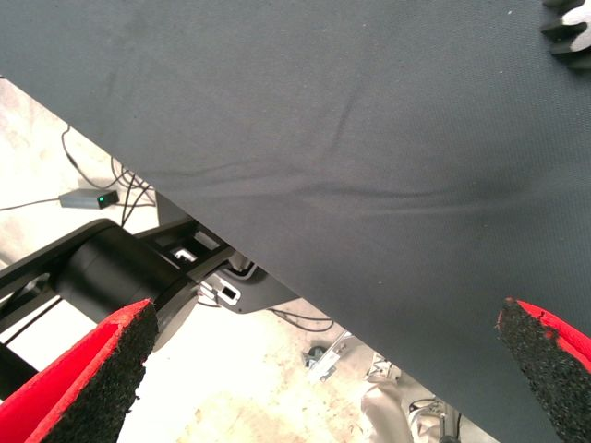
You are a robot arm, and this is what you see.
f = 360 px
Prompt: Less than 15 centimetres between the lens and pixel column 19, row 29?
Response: no

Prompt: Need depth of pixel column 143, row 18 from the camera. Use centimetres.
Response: 17.0

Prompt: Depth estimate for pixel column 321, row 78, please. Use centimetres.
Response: 15.4

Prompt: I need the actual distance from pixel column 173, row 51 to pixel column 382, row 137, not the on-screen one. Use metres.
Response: 0.109

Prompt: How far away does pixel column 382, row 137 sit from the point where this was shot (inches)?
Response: 6.1

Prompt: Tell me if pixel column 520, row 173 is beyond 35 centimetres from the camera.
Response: no

